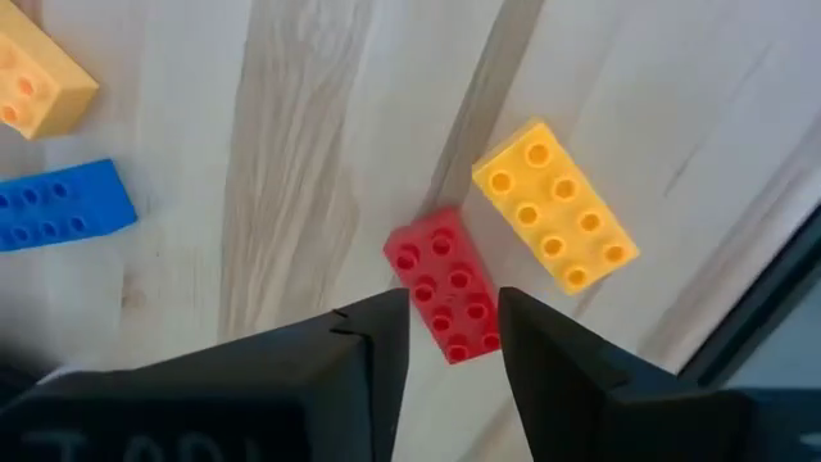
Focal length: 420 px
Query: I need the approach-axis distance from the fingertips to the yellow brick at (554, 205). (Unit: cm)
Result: Approximately 6.0 centimeters
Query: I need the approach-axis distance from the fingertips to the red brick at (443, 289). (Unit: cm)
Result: Approximately 6.0 centimeters
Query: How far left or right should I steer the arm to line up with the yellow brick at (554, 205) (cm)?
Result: 4.5 centimeters right
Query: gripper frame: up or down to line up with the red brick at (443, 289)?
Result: Down
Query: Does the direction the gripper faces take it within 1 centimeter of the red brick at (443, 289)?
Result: Nope
